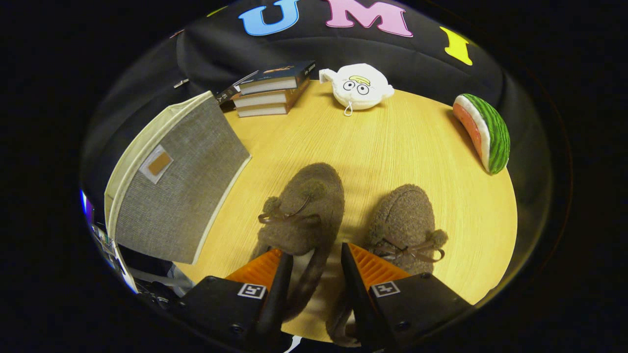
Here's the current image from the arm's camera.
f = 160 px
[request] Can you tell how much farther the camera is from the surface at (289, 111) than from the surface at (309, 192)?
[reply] 235 mm.
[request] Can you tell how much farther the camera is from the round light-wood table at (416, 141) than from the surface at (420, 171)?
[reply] 44 mm.
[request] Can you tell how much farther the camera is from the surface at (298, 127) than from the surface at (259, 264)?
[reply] 251 mm.
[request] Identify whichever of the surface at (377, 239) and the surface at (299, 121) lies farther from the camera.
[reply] The surface at (299, 121).
